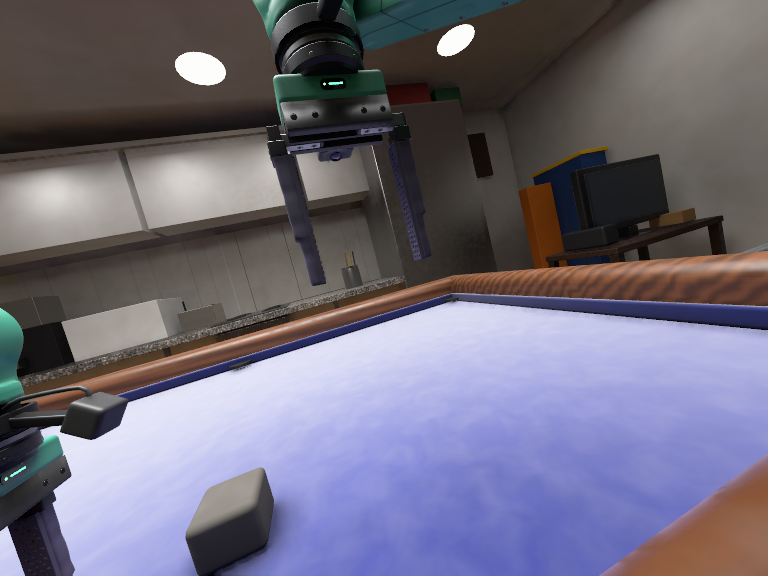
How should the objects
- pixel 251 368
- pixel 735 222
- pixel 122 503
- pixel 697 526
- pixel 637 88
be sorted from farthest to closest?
pixel 637 88 → pixel 735 222 → pixel 251 368 → pixel 122 503 → pixel 697 526

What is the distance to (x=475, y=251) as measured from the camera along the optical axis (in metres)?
3.065

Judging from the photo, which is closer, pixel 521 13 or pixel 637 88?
pixel 521 13

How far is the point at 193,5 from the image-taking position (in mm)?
1786

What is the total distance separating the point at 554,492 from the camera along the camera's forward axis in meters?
0.277

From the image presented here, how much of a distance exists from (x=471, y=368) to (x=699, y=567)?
503mm

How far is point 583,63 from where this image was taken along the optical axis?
122.60 inches

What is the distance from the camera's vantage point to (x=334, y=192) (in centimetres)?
306.0

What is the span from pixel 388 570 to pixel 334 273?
3424 mm

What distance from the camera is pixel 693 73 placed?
2.365m

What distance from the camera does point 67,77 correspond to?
2048 mm

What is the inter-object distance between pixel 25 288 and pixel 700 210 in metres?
6.540

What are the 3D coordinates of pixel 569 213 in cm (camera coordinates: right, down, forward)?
(218.7, -87.8, 325.5)

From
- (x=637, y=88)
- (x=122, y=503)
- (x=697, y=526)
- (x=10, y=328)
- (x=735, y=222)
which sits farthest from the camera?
(x=637, y=88)

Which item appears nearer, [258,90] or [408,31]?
[408,31]

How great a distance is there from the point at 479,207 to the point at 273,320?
2463 mm

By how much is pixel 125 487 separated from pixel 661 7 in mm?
4502

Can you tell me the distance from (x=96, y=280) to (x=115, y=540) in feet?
12.198

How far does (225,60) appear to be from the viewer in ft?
7.359

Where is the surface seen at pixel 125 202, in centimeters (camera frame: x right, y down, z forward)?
(-238.6, -78.9, 254.8)

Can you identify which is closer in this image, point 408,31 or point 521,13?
point 408,31

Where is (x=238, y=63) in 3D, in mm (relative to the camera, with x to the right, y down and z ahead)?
(-1213, -1872, 2302)

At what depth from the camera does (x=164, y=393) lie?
1062 millimetres
